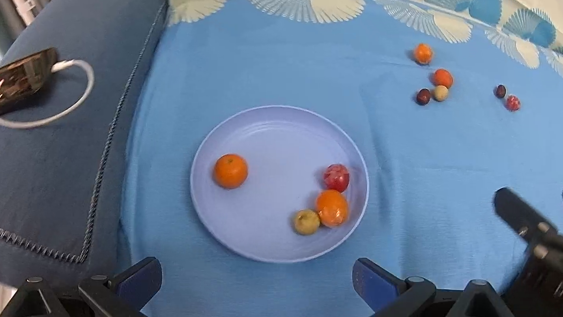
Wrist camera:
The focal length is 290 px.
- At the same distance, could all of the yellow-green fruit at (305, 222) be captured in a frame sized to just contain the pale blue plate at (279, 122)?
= yes
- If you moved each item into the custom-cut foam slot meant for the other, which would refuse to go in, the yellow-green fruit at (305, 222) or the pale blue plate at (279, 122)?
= the pale blue plate
